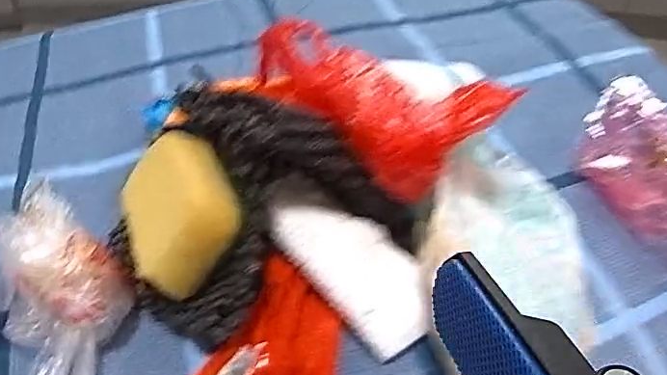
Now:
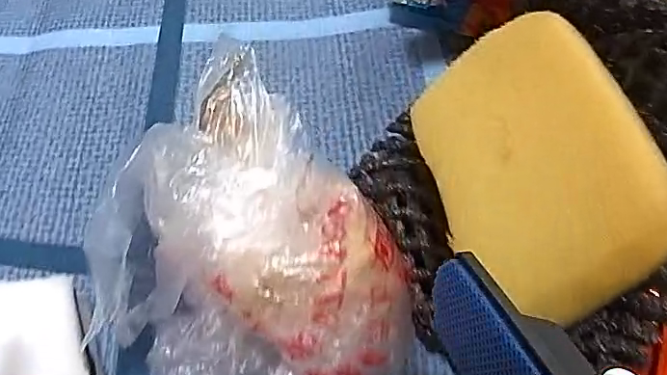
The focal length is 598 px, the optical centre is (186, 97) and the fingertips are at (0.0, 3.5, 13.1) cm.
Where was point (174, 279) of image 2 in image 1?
[10, 285]
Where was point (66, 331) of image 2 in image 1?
out of view
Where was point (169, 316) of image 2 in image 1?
[10, 305]
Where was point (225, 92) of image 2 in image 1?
[33, 198]
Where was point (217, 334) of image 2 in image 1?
[30, 307]
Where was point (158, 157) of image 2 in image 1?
out of view
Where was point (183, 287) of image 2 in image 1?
[14, 288]
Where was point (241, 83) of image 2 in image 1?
[40, 192]
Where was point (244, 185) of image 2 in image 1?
[36, 235]
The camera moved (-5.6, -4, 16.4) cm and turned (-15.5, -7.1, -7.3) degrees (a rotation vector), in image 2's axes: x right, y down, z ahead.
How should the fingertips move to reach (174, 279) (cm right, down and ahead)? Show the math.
Same point in image 1: (10, 285)
Lens distortion: too large to triangulate
Estimated depth ≈ 14.5 cm
Right of the camera ≈ -0.3 cm
Down from the camera ≈ 4.6 cm
Offset = (right, down, depth) - fingertips = (-0.3, 4.6, 14.5) - (0.0, 3.5, 13.1) = (-0.3, 1.1, 1.4) cm
Would the fingertips close on that exact spot? maybe
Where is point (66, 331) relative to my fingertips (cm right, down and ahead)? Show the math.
Same point in image 1: out of view, so can't triangulate
Estimated depth ≈ 15.0 cm
Right of the camera ≈ -3.2 cm
Down from the camera ≈ 6.3 cm
Offset = (right, down, depth) - fingertips = (-3.2, 6.3, 15.0) - (0.0, 3.5, 13.1) = (-3.2, 2.8, 1.9) cm
Would the fingertips close on that exact spot? no
